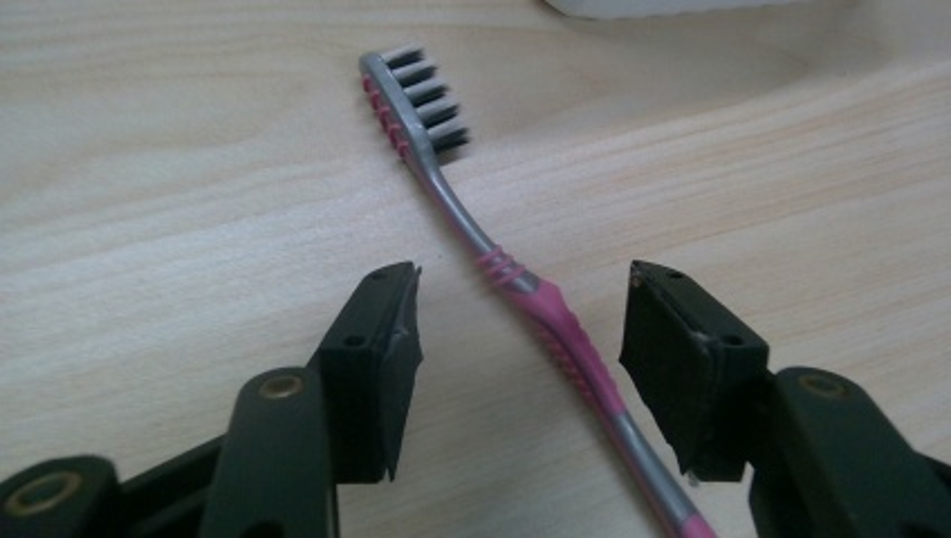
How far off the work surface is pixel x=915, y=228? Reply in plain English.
Measured up from the work surface, pixel x=915, y=228 is at 0.000 m.
